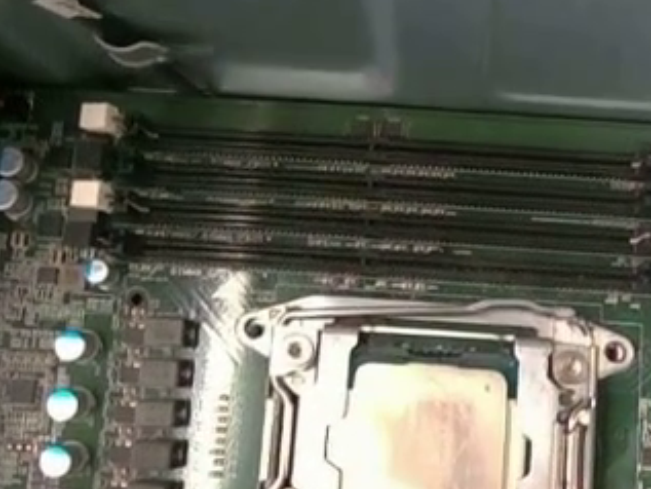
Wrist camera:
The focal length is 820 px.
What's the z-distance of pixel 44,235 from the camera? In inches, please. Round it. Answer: 9 inches
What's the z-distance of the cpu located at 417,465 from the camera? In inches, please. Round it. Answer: 8 inches
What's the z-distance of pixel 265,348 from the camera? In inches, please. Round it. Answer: 8 inches
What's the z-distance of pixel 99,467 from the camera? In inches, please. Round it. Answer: 8 inches
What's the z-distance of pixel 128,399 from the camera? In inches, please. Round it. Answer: 9 inches
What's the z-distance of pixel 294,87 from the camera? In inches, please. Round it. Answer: 9 inches
